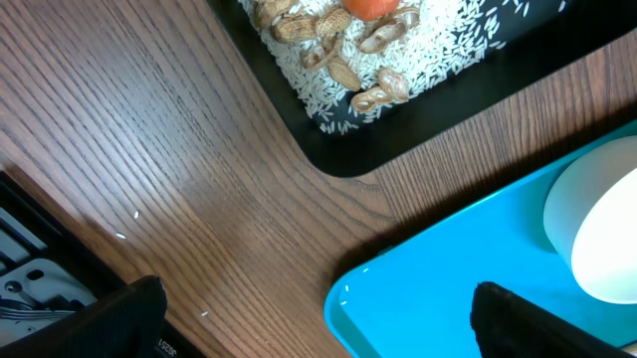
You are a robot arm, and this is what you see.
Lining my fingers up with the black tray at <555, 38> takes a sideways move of 12.7 cm to the right.
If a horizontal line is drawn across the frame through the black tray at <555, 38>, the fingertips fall below it.
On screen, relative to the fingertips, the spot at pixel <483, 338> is lower.
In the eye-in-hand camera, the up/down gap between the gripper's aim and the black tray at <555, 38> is 6.5 cm up.
